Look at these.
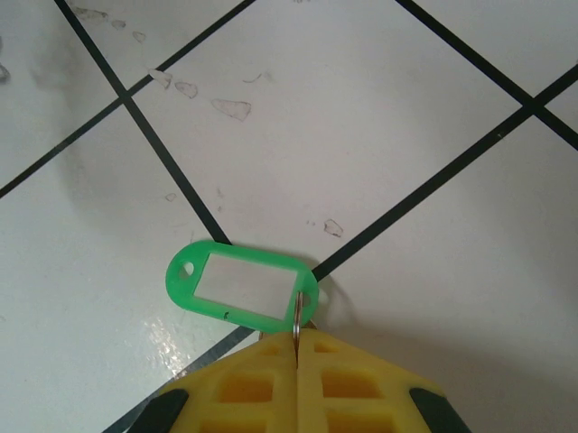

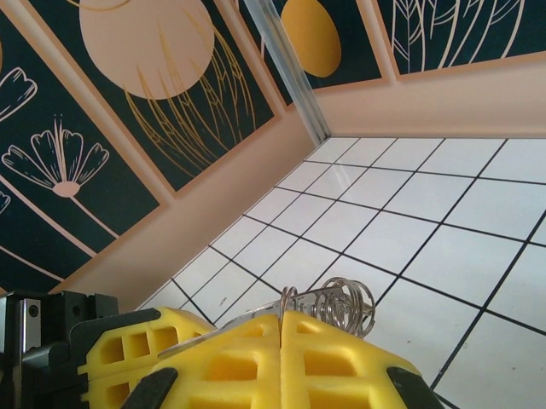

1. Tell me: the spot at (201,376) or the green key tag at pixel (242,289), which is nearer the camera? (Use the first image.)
That's the spot at (201,376).
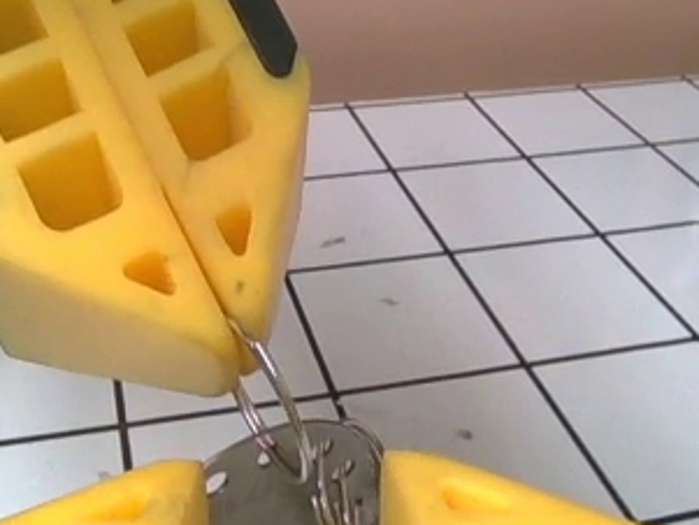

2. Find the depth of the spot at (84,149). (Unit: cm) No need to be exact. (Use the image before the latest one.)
I'd say 63 cm.
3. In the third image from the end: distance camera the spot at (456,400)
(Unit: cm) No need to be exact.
9 cm or so.
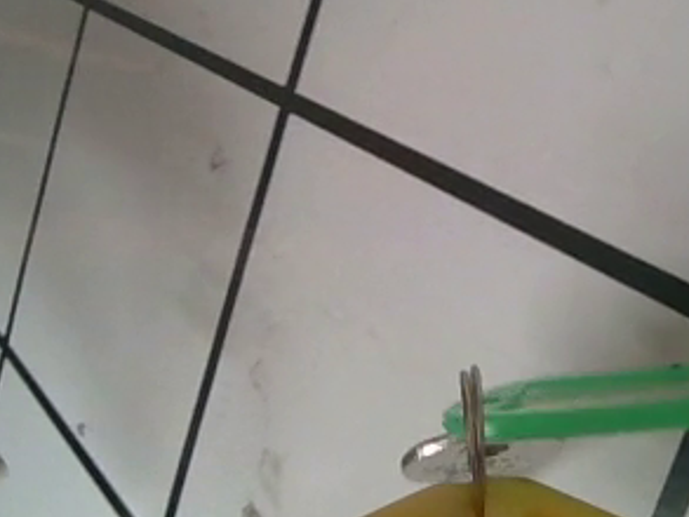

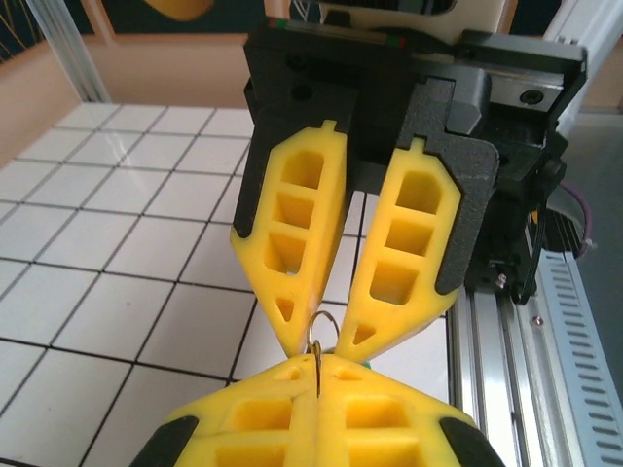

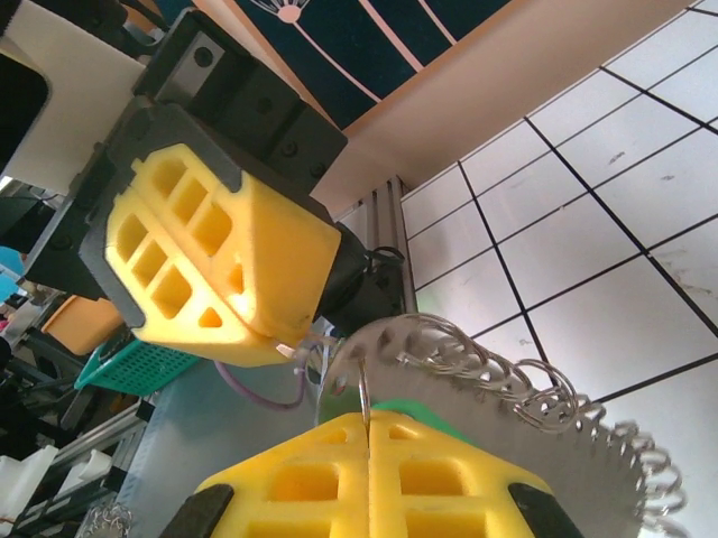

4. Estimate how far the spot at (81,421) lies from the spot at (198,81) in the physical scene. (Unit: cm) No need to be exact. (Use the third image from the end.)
~9 cm
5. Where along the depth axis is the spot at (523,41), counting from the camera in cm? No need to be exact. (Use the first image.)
11 cm, roughly.
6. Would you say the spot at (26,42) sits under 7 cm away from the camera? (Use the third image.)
no
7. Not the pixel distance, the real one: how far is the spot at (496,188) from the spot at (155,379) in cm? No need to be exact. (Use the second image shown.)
Looks like 51 cm.
